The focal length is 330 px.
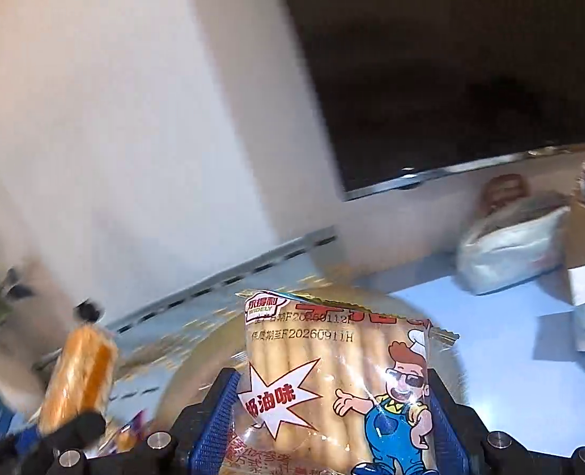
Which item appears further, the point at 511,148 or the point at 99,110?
the point at 99,110

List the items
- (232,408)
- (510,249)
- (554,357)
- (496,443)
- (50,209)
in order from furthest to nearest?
(50,209) → (510,249) → (554,357) → (232,408) → (496,443)

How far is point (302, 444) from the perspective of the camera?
9.1cm

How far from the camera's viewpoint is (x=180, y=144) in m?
0.359

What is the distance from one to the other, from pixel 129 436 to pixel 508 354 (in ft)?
1.319

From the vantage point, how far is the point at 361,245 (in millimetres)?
423

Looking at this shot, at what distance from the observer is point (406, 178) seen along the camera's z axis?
27.5 centimetres

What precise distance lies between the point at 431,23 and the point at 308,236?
26.2 cm

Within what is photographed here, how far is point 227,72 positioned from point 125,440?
0.406 metres

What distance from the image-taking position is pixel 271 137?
0.359 meters

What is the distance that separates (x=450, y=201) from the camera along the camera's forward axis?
0.391 m

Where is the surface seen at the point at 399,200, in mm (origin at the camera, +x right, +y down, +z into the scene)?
(132, -49, 392)

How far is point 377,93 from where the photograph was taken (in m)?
0.246

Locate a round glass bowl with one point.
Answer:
(215, 355)

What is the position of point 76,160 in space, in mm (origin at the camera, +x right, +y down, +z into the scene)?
(-281, -112, 354)

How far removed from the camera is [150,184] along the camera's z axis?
0.378 m

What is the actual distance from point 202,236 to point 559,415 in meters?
0.439

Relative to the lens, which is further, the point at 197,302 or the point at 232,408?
the point at 197,302

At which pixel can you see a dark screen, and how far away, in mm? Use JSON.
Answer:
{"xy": [507, 47], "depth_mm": 216}

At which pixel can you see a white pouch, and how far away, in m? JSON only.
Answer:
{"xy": [513, 249], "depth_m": 0.297}
